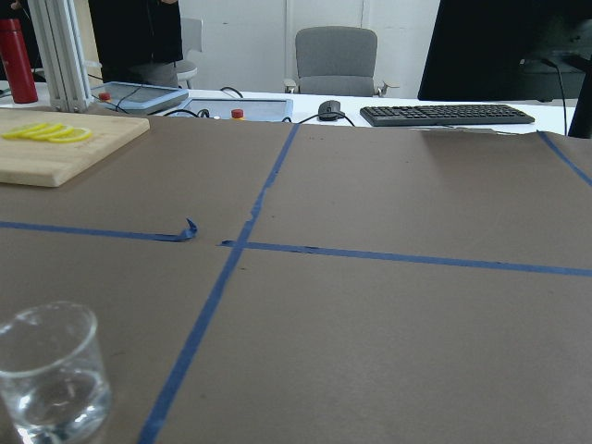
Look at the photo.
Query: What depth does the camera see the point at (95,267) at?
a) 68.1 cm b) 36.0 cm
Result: b
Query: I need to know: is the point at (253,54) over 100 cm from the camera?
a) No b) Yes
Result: b
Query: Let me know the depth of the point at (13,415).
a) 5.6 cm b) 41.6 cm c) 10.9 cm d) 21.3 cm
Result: d
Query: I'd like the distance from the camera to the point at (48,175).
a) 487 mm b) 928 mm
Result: a
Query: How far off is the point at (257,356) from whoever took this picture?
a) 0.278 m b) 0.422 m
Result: a
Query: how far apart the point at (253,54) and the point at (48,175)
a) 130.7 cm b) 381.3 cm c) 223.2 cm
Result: c
